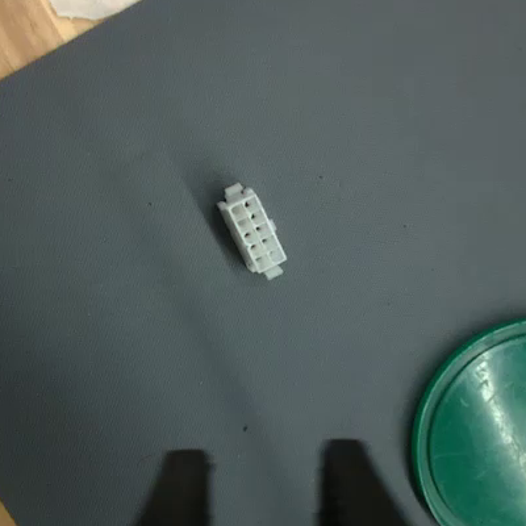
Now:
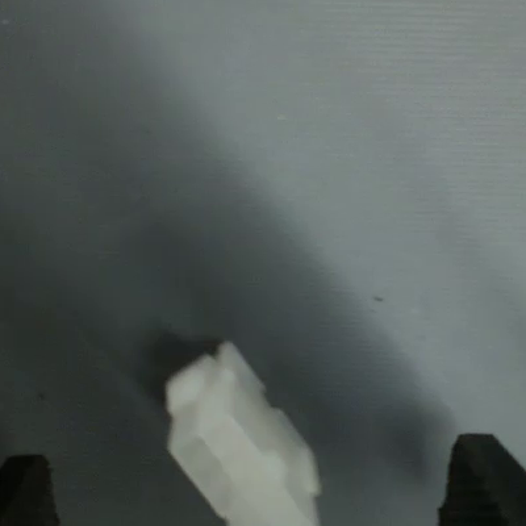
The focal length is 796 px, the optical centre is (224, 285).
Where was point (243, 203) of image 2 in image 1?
[290, 123]
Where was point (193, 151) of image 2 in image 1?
[271, 96]
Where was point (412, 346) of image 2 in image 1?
[356, 205]
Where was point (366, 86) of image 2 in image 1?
[352, 79]
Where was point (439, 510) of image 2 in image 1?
on the gripper
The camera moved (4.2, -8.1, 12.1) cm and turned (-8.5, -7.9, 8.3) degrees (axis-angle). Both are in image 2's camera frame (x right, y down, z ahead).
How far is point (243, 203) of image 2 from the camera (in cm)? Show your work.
In image 1: (290, 123)
Lens distortion: small
Without the rotation = (290, 123) rotated by (8.5, 7.9, -8.3) degrees = (373, -26)
Disparity in y = -26 - 203 = -229 px
Pixels from centre = -26 - 285 = -311 px
Depth = (focal length * move down - pixels from centre * move ahead) / disparity = (796 * (-8.1) - (-311) * 12.1) / (-229) = (-6447.6 - (-3763.1)) / (-229) = -2684.5 / (-229) = 11.7 cm
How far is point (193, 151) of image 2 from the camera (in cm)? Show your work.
In image 1: (271, 96)
Lens distortion: small
Without the rotation = (271, 96) rotated by (8.5, 7.9, -8.3) degrees = (349, -52)
Disparity in y = -52 - 151 = -203 px
Pixels from centre = -52 - 285 = -337 px
Depth = (focal length * move down - pixels from centre * move ahead) / disparity = (796 * (-8.1) - (-337) * 12.1) / (-203) = (-6447.6 - (-4077.7)) / (-203) = -2369.9 / (-203) = 11.7 cm
